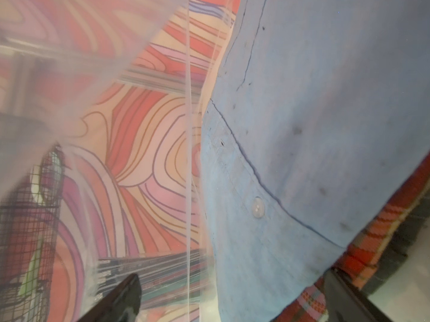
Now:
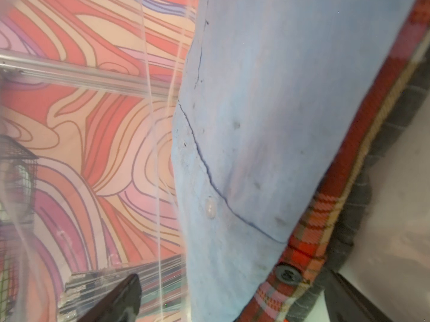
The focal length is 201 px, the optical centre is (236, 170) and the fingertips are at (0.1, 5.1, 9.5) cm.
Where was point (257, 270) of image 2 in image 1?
[308, 273]
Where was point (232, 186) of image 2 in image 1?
[289, 189]
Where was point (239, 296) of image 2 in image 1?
[284, 295]
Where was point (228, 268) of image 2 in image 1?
[274, 267]
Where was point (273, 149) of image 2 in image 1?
[347, 157]
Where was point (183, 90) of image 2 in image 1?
[218, 90]
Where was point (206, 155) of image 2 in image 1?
[251, 156]
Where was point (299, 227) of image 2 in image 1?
[360, 234]
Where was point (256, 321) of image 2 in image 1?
[296, 321]
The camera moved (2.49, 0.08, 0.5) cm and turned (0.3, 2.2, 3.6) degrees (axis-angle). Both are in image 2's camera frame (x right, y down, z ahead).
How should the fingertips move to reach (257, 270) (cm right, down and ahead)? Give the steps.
Same point in image 1: (308, 273)
Lens distortion: small
With the camera's turn undone = (308, 273) rotated by (-0.3, -2.2, -3.6) degrees = (306, 268)
Disparity in x = 306 - 257 = 49 px
Pixels from centre = 306 - 236 = 70 px
Depth = (focal length * move right - pixels from centre * move ahead) / disparity = (201 * 2.49 - 70 * 0.5) / 49 = (500.49 - 35) / 49 = 465.49 / 49 = 9.5 cm
Right of the camera ~ 1.0 cm
Down from the camera ~ 4.4 cm
Offset = (right, down, depth) - fingertips = (1.0, 4.4, 9.5) - (0.1, 5.1, 9.5) = (0.9, -0.7, 0.0) cm
Would the fingertips close on that exact spot? yes
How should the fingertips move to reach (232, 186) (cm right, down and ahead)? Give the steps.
Same point in image 1: (289, 189)
Lens distortion: small
With the camera's turn undone = (289, 189) rotated by (-0.3, -2.2, -3.6) degrees = (282, 187)
Disparity in x = 282 - 232 = 50 px
Pixels from centre = 282 - 236 = 46 px
Depth = (focal length * move right - pixels from centre * move ahead) / disparity = (201 * 2.49 - 46 * 0.5) / 50 = (500.49 - 23) / 50 = 477.49 / 50 = 9.5 cm
Right of the camera = (x - centre x) * depth / focal length = (232 - 236) * 9.5 / 201 = -0.2 cm
Down from the camera = (y - centre y) * depth / focal length = (186 - 170) * 9.5 / 201 = 0.8 cm
Offset = (right, down, depth) - fingertips = (-0.2, 0.8, 9.5) - (0.1, 5.1, 9.5) = (-0.3, -4.3, 0.0) cm
Would the fingertips close on that exact spot? no
